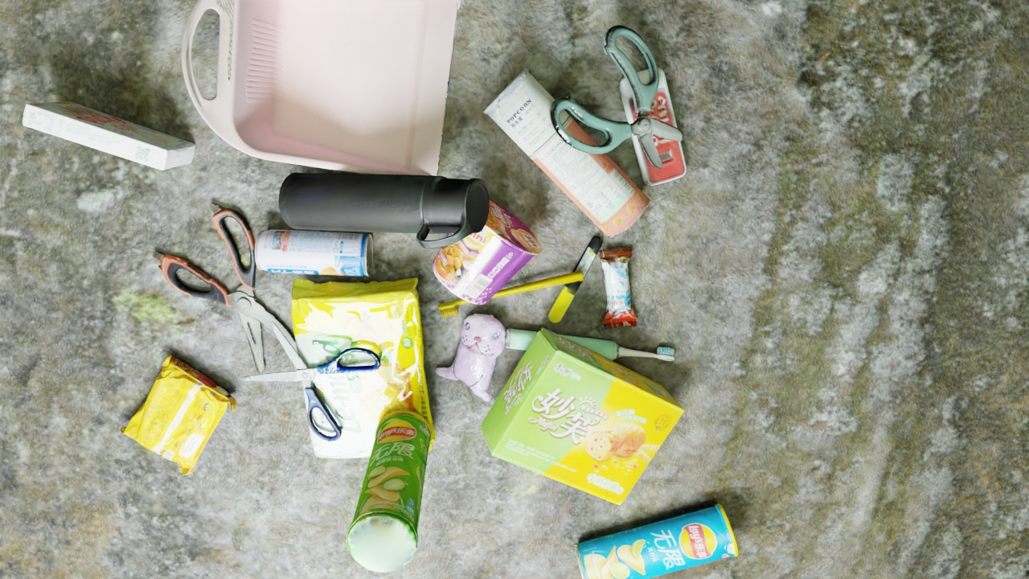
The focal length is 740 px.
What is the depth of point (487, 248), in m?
0.839
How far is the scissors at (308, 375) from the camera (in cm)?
89.8
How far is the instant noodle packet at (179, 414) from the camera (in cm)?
96.2
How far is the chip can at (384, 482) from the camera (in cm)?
82.5
